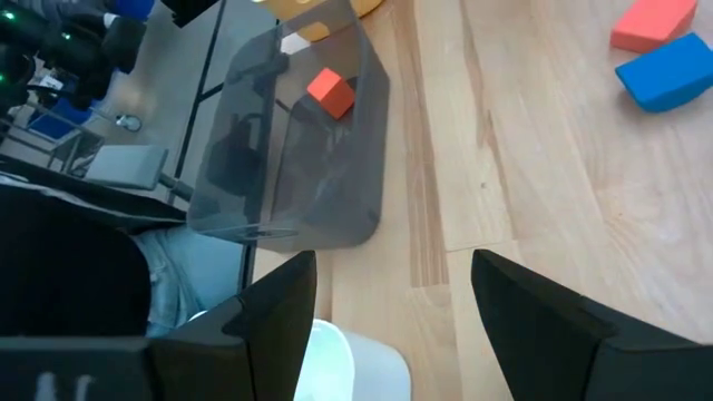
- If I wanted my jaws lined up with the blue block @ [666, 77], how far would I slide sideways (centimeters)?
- Right by 15.9 cm.
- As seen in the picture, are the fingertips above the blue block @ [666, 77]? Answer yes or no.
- No.
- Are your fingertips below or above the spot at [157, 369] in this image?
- Above.
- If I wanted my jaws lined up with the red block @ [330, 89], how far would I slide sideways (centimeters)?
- Left by 3.5 cm.
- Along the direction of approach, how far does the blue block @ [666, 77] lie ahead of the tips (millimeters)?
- 112 mm.
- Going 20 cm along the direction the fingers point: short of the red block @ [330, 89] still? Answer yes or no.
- Yes.
